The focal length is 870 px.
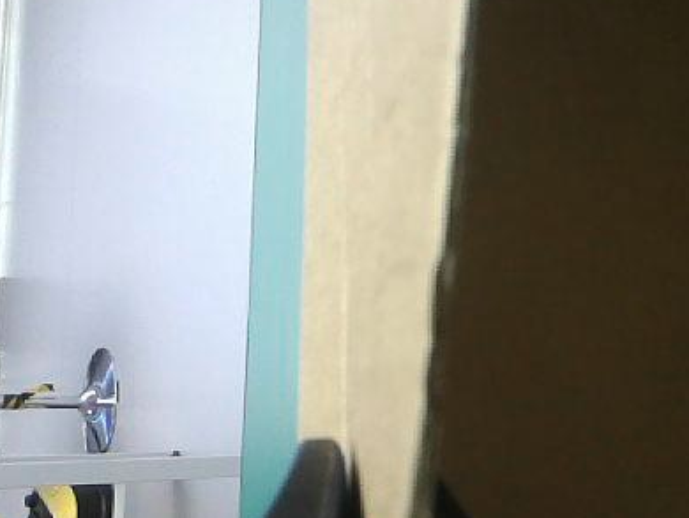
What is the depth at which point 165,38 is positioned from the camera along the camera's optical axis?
2765mm

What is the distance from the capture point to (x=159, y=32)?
2810 mm

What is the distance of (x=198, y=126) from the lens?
249.9cm

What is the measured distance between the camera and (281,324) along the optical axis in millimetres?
525

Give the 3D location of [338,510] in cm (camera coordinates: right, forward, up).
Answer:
(-0.1, 9.5, -2.7)

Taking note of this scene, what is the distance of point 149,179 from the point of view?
276.3 cm

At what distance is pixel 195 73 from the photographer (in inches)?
100.81

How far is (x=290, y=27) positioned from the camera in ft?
1.786

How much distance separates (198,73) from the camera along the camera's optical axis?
2.537 meters

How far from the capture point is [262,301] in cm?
55.0

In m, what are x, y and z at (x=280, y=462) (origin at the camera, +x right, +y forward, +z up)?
(-0.038, 0.514, -0.120)

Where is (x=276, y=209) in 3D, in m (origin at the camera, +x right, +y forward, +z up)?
(-0.042, 0.545, 0.031)
